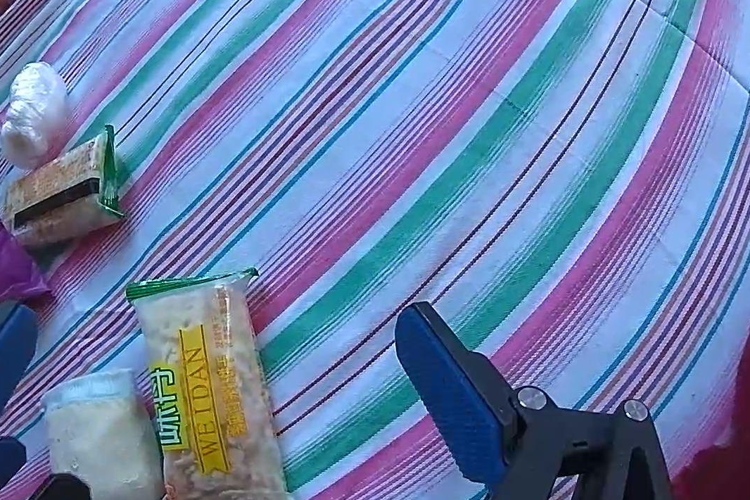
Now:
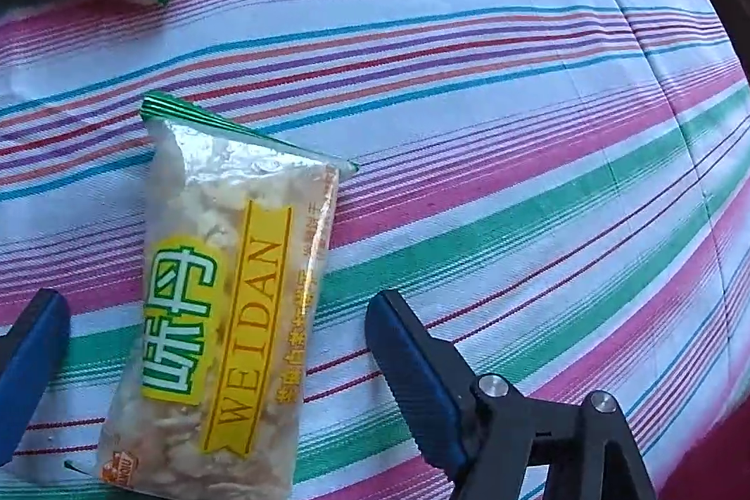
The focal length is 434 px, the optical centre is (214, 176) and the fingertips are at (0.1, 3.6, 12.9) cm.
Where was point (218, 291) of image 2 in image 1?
[177, 385]
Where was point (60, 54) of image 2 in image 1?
[89, 277]
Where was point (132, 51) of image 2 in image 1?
[123, 257]
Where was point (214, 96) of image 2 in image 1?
[173, 263]
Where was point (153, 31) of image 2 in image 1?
[128, 238]
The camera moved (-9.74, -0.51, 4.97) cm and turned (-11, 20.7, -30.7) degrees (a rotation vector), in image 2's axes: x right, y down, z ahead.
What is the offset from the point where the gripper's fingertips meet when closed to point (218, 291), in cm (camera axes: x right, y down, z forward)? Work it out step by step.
Match in image 1: (177, 385)
Lens distortion: significant, but it mostly cancels in the depth
Without the rotation = (177, 385) rotated by (11, -20.7, 30.7) degrees = (-71, 221)
Parallax in x = -71 - 218 = -289 px
Pixels from centre = -71 - 214 = -285 px
Depth = (focal length · move right - pixels from centre · move ahead) / parallax = (434 · (-9.74) - (-285) · 4.97) / (-289) = (-4227.16 - (-1416.45)) / (-289) = -2810.71 / (-289) = 9.7 cm
Right of the camera = (x - centre x) · depth / focal length = (218 - 214) · 9.7 / 434 = 0.1 cm
Down from the camera = (y - centre y) · depth / focal length = (291 - 176) · 9.7 / 434 = 2.6 cm
From the fingertips = (right, down, depth) - fingertips = (0.1, 2.6, 9.7) - (0.1, 3.6, 12.9) = (0.0, -1.0, -3.2) cm
Between the fingers? no
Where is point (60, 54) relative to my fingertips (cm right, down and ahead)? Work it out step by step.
Match in image 1: (89, 277)
Lens distortion: small
Without the rotation = (89, 277) rotated by (11, -20.7, 30.7) degrees = (-120, 67)
Parallax in x = -120 - 60 = -180 px
Pixels from centre = -120 - 214 = -334 px
Depth = (focal length · move right - pixels from centre · move ahead) / parallax = (434 · (-9.74) - (-334) · 4.97) / (-180) = (-4227.16 - (-1659.98)) / (-180) = -2567.18 / (-180) = 14.3 cm
Right of the camera ≈ -5.5 cm
Down from the camera ≈ -4.3 cm
From the fingertips = (right, down, depth) - fingertips = (-5.5, -4.3, 14.3) - (0.1, 3.6, 12.9) = (-5.6, -7.9, 1.4) cm
Between the fingers? no
